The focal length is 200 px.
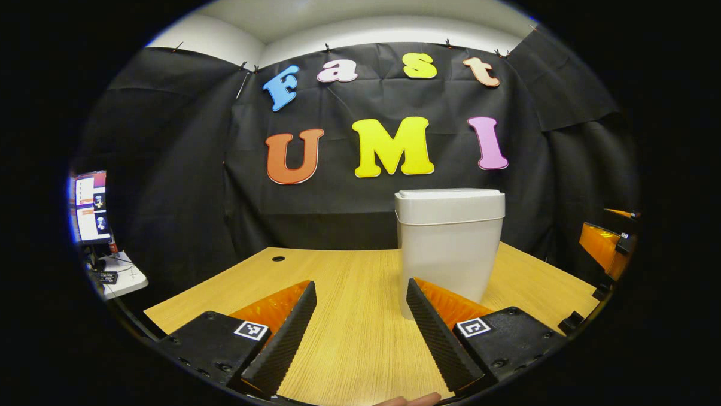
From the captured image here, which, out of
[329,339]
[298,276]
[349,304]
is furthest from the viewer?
[298,276]

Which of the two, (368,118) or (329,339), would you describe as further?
(368,118)

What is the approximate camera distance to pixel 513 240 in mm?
672

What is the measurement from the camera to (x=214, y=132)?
2.287ft

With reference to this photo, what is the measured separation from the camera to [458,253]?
0.820 ft

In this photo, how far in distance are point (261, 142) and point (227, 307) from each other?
0.80 metres

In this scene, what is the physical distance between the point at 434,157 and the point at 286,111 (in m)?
0.75

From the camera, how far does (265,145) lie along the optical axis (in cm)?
79.8

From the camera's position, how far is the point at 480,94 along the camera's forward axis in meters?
0.72

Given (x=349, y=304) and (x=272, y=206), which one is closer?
(x=349, y=304)

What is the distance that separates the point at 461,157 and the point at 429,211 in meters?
0.70

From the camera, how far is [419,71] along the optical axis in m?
0.76

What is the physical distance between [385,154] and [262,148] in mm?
578

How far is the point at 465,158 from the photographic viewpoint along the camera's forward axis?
2.537 feet

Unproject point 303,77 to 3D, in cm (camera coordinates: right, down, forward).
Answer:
(-30.9, -76.3, 78.5)

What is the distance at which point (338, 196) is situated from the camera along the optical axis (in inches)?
31.26

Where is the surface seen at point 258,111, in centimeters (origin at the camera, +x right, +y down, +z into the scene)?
(-53.2, -54.6, 79.2)

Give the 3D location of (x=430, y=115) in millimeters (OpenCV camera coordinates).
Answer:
(331, -470, 780)

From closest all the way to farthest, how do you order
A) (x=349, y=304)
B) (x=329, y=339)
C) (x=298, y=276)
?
(x=329, y=339)
(x=349, y=304)
(x=298, y=276)

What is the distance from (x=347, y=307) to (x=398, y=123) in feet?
2.65

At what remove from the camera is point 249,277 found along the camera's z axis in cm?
45.6

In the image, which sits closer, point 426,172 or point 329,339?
point 329,339

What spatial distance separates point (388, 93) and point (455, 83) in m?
0.40
